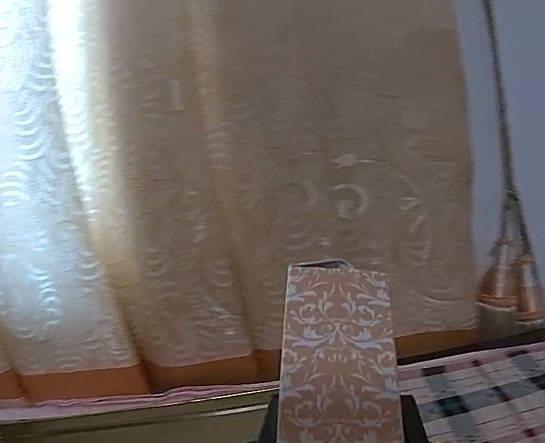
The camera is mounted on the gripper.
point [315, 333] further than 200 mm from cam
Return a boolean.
False

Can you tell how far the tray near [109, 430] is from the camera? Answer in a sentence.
Looking through the camera, the tray near [109, 430] is about 281 mm away.

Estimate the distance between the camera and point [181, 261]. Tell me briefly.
The depth of point [181, 261] is 372 mm.

